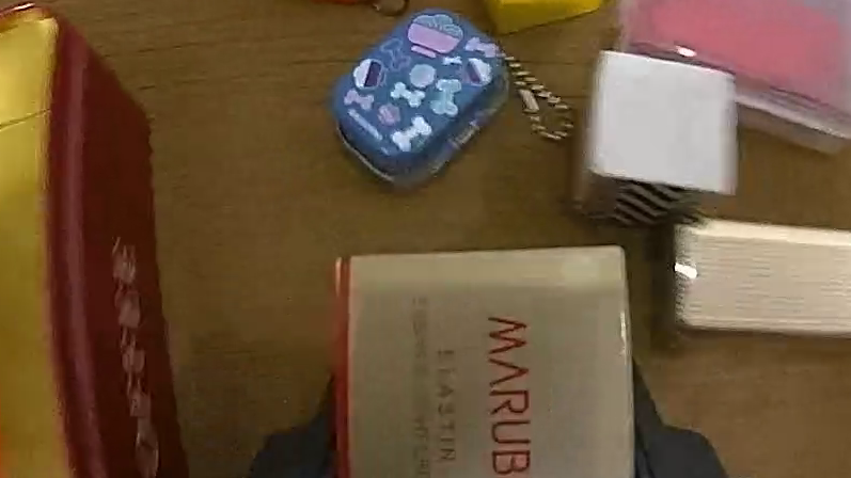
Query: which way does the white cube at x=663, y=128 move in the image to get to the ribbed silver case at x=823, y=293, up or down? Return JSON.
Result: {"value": "down"}
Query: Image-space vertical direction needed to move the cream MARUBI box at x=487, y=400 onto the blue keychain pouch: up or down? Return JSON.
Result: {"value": "up"}
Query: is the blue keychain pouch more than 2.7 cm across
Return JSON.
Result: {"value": true}
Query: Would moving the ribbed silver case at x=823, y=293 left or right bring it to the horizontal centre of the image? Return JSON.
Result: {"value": "left"}
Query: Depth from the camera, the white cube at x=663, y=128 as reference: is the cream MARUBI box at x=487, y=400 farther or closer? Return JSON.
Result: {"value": "closer"}
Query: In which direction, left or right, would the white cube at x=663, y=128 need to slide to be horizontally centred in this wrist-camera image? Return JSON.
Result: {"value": "left"}
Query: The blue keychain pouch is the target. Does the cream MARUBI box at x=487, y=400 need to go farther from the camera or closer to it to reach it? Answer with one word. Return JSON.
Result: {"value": "farther"}
